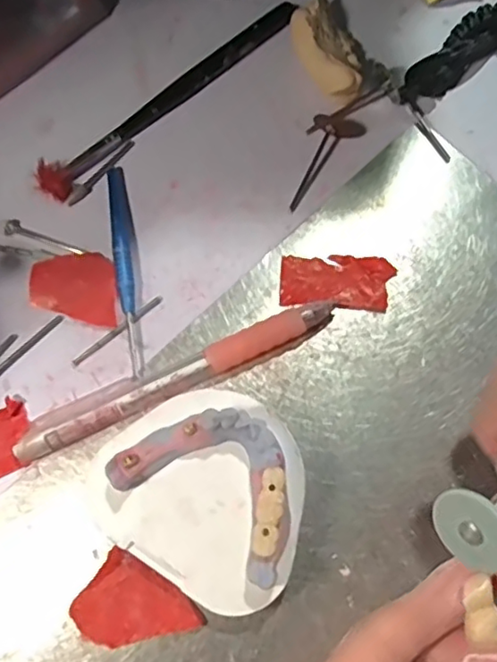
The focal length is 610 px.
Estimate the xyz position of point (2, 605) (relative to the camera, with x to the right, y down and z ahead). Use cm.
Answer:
(-8.9, 10.0, 23.5)

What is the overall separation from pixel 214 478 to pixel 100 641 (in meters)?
0.069

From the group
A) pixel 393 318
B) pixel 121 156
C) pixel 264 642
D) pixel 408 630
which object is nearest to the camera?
pixel 408 630

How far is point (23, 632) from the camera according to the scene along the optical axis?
23.1cm

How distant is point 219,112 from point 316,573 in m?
0.207

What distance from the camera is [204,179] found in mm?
282

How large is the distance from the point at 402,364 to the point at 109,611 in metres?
0.145

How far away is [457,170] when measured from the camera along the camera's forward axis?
0.900 feet

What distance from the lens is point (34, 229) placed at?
275 millimetres

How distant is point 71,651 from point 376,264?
188mm

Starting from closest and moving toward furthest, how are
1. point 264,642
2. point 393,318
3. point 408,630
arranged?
point 408,630 → point 264,642 → point 393,318

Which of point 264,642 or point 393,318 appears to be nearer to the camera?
point 264,642

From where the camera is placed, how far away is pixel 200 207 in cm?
27.8

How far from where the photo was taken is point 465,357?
251 mm

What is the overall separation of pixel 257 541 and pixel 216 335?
8.5 centimetres

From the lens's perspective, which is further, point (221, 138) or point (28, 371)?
point (221, 138)

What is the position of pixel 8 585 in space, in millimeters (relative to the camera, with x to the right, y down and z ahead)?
(-88, 93, 236)

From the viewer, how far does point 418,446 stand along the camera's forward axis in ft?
0.795

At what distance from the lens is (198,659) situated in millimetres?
225

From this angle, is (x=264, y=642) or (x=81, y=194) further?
(x=81, y=194)

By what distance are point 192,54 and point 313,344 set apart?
0.516 ft

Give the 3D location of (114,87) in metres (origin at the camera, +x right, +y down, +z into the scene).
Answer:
(-0.064, -0.118, 0.296)

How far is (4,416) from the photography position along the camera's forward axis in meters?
0.252
